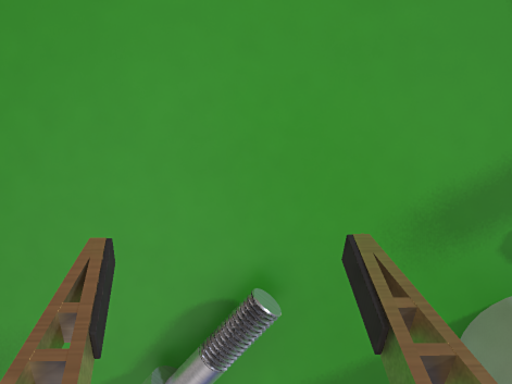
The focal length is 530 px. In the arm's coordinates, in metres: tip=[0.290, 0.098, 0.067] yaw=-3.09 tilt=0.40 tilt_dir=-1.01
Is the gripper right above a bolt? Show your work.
Bolt: at (209, 361)
Going straight down, the gripper lands at: (254, 177)
Gap right in the image ≈ -0.017 m
Gap up in the image ≈ -0.076 m
Image right, in the arm's axes = (cos(yaw), sin(yaw)) = (cos(-3.09), sin(-3.09)) = (-0.999, -0.052)
Image up, in the arm's axes = (-sin(yaw), cos(yaw)) = (0.052, -0.999)
Move = gap right × image right + gap up × image up = -0.017 × (-0.999, -0.052) + (-0.076) × (0.052, -0.999) = (0.013, 0.077) m
Target = tip + move = (0.290, 0.098) + (0.013, 0.077) = (0.303, 0.175) m
Length of the move = √(0.013² + 0.077²) = 0.078 m
Lined up (within 0.02 m)? 0.078 ≥ 0.02, so no
